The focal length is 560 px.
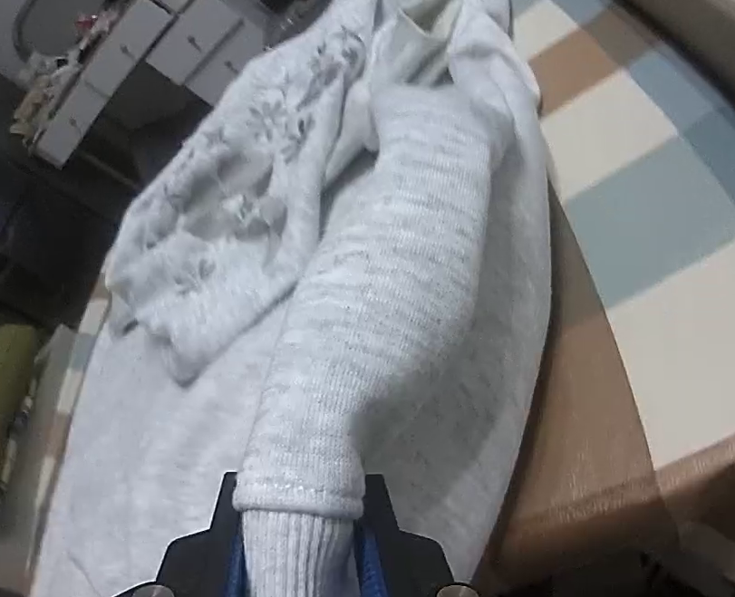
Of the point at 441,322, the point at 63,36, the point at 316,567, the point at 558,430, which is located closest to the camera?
the point at 316,567

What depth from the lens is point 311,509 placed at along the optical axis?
0.10 metres

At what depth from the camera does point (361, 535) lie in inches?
3.99

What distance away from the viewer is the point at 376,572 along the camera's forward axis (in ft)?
0.29

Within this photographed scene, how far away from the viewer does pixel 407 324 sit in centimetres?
13.1

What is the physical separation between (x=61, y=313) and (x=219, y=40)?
165.7 centimetres

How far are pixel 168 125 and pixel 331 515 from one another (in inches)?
90.00

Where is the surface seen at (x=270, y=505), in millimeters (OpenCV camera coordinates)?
(-17, 38, 97)

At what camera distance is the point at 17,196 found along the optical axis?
6.360ft

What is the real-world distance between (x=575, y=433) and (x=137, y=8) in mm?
1801

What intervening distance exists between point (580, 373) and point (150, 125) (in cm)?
229.4

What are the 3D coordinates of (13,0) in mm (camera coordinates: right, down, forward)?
(-1414, -1297, 1746)

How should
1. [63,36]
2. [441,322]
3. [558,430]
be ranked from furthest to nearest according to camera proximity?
[63,36] > [558,430] > [441,322]

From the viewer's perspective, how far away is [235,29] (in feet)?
5.22

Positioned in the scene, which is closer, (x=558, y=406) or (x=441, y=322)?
(x=441, y=322)

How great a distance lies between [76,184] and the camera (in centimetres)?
198.5

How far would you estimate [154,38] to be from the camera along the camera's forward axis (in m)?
1.57

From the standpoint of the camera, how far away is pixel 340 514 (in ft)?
0.32

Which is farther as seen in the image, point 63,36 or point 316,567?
point 63,36

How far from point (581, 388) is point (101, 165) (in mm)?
2209

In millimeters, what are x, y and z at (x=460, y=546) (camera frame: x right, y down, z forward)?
(29, 71, 149)

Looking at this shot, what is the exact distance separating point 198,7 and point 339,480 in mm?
1780

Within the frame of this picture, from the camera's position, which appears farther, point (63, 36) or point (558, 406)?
point (63, 36)
